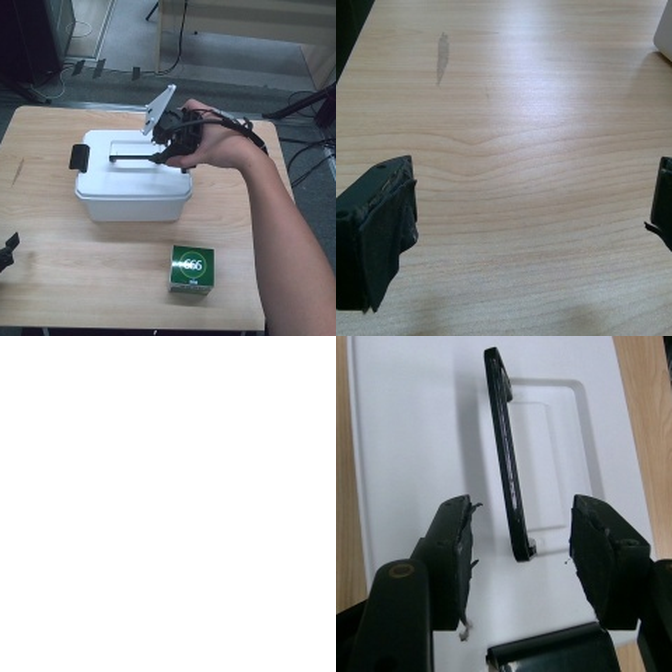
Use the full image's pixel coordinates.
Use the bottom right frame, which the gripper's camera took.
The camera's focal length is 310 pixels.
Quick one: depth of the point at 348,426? roughly 296 mm
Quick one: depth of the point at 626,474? roughly 208 mm
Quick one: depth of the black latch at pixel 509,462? roughly 152 mm
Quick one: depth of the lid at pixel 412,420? roughly 170 mm
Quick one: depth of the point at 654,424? roughly 402 mm
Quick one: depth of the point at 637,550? roughly 71 mm
